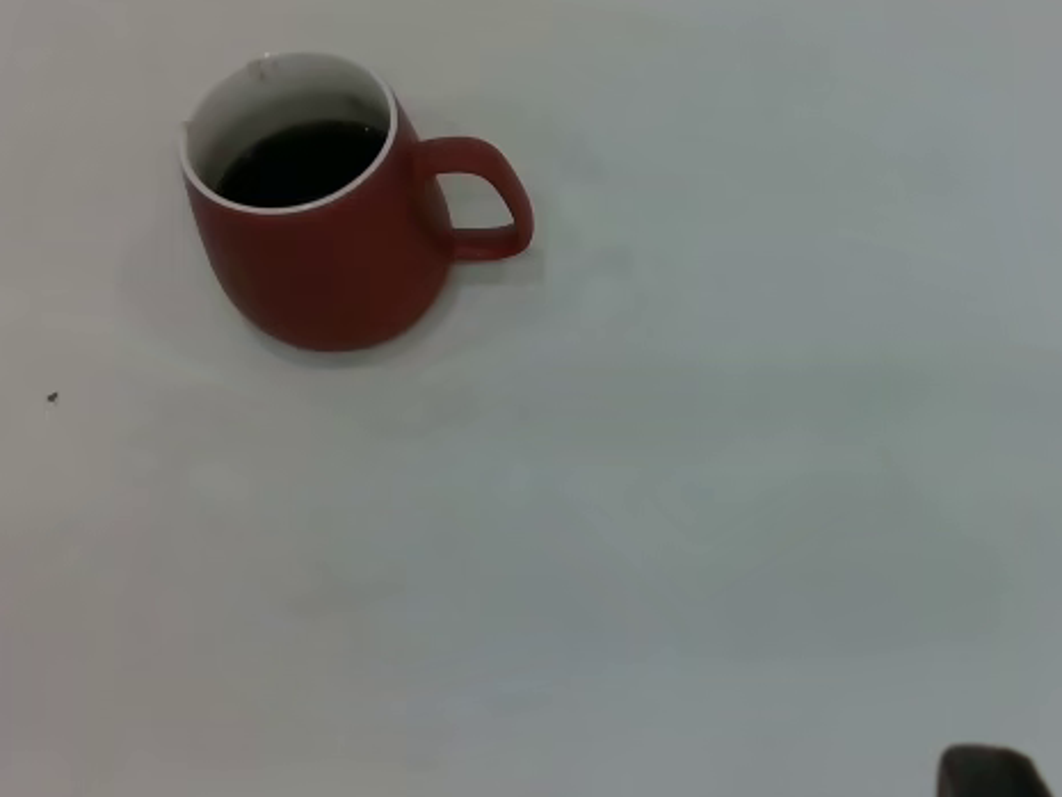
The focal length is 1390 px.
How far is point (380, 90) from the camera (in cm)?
54.2
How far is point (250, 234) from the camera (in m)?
0.51
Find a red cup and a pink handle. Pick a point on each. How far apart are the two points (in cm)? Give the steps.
Red cup: pixel (336, 272), depth ≈ 53.4 cm
Pink handle: pixel (448, 154), depth ≈ 55.0 cm
Difference across the image ≈ 6.3 cm
Depth difference = 55.0 − 53.4 = 1.6 cm
Total distance = √(difference across the image² + depth difference²) = √(6.3² + 1.6²) = 6.5 cm
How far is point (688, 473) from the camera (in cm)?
54.8
